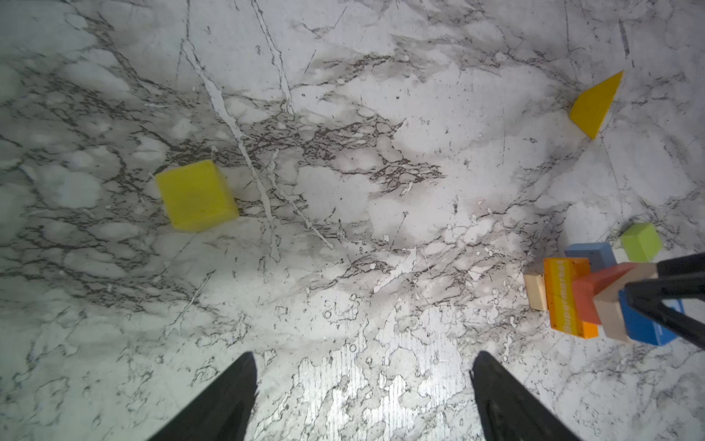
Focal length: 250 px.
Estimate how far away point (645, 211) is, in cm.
28.6
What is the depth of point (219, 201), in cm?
14.2
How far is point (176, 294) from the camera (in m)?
0.158
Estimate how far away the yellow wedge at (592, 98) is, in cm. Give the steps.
Actual span ≈ 3.3 cm
Edges: (581, 93), (610, 106)
Span in pixels = √((610 - 581)² + (106 - 93)²) = 32 px
Depth = focal length × actual span / span in pixels = 250 × 3.3 / 32 = 25.8 cm
